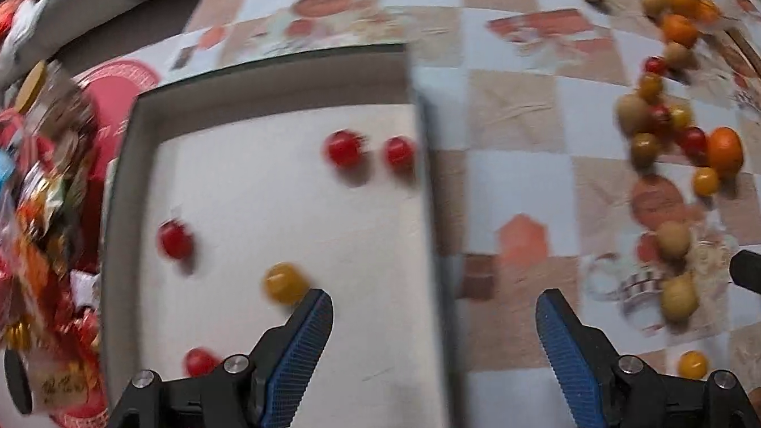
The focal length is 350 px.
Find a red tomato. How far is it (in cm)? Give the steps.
Location: (343, 146)
Edges: (324, 149), (362, 149)
Size in the image = 362 - 324 = 38 px
Physical size ~ 2.1 cm
Distance from the camera = focal length * physical size / size in the image = 350 * 2.1 / 38 = 19.3 cm
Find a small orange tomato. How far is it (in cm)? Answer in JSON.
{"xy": [706, 181], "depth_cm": 19.4}
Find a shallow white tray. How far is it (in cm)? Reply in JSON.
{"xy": [224, 151], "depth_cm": 20.3}
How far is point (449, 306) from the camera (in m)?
0.183
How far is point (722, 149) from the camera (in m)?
0.190
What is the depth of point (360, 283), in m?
0.181
